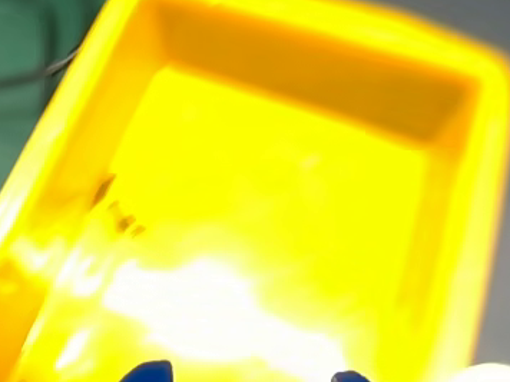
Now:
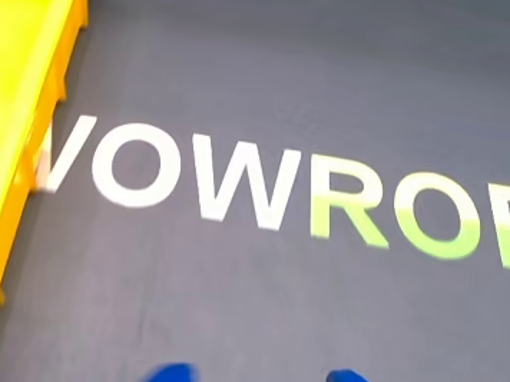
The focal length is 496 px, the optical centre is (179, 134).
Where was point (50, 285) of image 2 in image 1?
out of view
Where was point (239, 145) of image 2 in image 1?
out of view
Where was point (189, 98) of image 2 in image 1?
out of view
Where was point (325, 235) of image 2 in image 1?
out of view
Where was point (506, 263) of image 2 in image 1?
out of view
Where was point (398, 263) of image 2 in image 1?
out of view
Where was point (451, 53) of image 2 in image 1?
out of view
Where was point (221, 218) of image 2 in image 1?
out of view
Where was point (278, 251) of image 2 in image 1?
out of view
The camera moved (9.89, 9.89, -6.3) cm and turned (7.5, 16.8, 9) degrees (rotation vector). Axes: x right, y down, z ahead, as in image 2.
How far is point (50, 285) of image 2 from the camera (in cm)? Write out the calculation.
In image 1: out of view, so can't triangulate
Depth ≈ 21.8 cm
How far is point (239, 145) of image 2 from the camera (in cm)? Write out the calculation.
In image 1: out of view, so can't triangulate
Depth ≈ 26.1 cm
